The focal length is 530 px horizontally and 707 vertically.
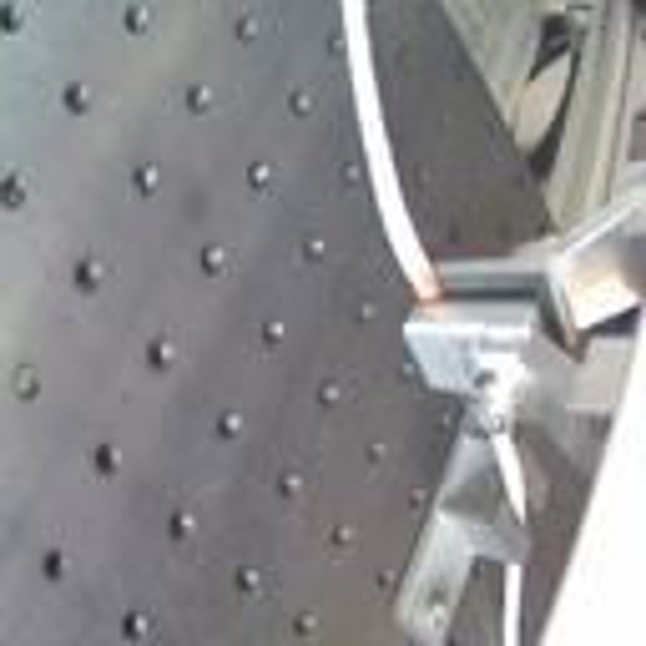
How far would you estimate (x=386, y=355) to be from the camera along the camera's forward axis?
7.05 inches

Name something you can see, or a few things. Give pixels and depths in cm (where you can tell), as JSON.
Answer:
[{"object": "fixture", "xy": [471, 542], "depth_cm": 19.6}, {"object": "cable", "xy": [391, 179]}]

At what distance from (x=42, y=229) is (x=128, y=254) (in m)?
0.023

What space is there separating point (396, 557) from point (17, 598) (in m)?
0.123

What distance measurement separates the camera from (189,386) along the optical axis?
0.449 ft

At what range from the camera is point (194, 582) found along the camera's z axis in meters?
0.135

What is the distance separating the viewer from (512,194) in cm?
23.0

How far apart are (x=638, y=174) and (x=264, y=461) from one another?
0.477m

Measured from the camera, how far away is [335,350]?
166 millimetres

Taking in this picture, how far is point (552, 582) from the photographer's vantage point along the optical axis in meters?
0.246

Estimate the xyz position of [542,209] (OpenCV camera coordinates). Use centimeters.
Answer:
(11.1, -4.2, 24.6)

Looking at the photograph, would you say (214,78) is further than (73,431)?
Yes

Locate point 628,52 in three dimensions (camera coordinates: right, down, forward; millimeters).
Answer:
(260, -170, 377)

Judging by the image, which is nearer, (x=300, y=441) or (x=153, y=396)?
(x=153, y=396)

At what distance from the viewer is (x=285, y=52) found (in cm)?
15.8

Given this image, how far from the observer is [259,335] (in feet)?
0.493

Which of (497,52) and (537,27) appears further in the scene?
(537,27)
